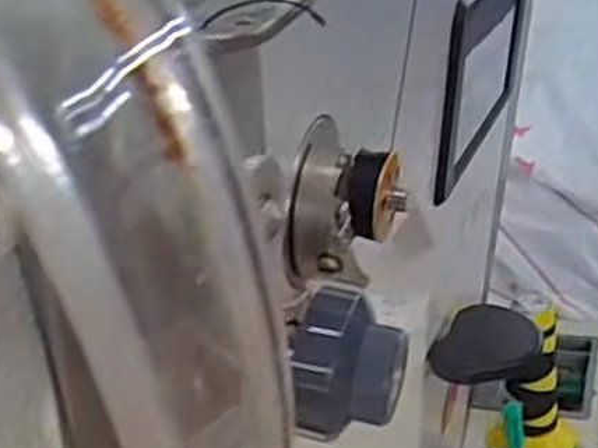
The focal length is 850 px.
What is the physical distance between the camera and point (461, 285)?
30.93 inches

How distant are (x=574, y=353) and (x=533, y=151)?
19.7cm

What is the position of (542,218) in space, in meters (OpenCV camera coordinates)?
(0.219, -0.004, 0.780)

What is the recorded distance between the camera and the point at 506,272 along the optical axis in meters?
0.781

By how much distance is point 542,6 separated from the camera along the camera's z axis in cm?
82.4

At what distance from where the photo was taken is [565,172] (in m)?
0.781

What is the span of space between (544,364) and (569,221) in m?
0.402

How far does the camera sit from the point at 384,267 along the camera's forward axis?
761 mm

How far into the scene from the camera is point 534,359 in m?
0.387

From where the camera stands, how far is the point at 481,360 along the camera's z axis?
0.389m

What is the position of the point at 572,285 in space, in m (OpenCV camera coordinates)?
(0.239, 0.055, 0.759)

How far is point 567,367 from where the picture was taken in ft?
2.346

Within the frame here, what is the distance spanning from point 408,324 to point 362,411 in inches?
9.77

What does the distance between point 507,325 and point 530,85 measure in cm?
48.3

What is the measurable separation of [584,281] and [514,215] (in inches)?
3.31

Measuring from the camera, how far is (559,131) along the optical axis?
79.0cm

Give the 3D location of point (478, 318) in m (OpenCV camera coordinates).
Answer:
(0.086, 0.046, 0.413)

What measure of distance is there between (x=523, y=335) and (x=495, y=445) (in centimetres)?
24.1
